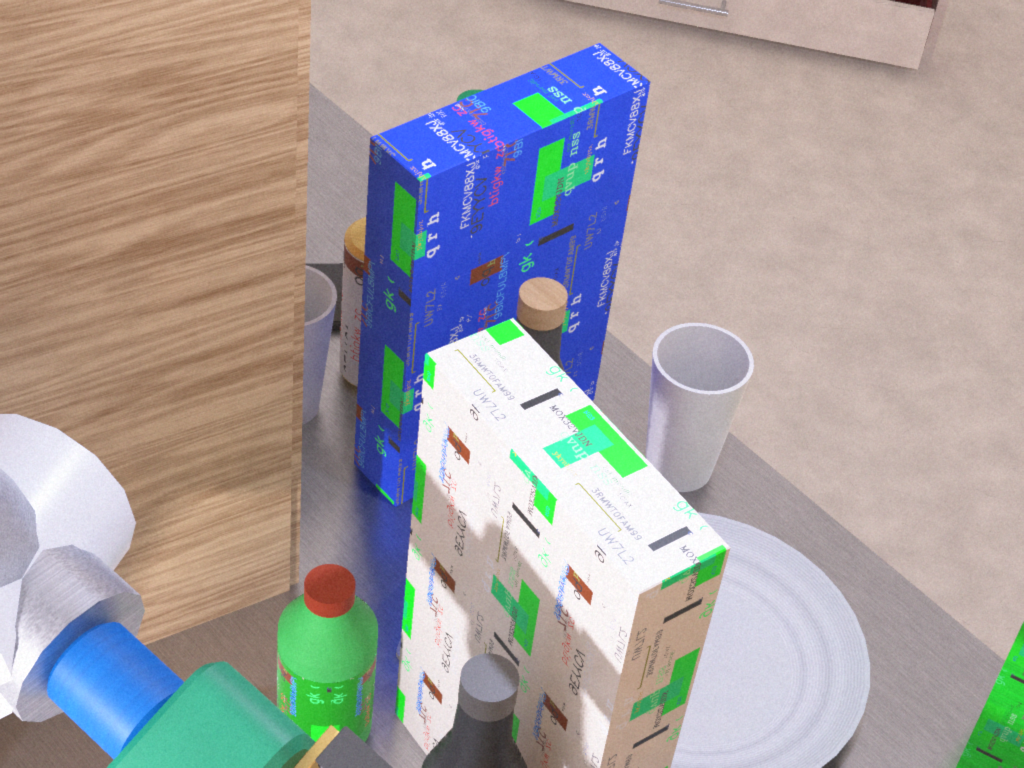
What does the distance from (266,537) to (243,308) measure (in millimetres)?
208

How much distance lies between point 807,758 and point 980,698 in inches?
5.75

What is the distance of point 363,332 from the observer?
4.121ft

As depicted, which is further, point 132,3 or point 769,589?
point 769,589

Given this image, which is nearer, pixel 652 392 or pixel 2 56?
pixel 2 56

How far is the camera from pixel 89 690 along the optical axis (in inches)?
33.94

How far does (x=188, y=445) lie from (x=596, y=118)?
331mm

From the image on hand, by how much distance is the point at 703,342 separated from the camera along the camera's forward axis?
1.333m

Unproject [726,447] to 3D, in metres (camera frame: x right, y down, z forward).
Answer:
(0.160, 0.047, 1.399)

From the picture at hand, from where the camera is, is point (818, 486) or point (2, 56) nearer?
point (2, 56)

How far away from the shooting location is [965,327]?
264.3 cm

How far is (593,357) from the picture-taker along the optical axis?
138.0cm

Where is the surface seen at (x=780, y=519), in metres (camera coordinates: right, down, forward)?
(0.193, 0.098, 1.353)

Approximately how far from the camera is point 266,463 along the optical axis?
116.4 centimetres

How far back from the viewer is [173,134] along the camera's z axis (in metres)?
0.951

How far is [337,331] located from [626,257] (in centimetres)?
127.7

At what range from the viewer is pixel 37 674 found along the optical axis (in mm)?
865
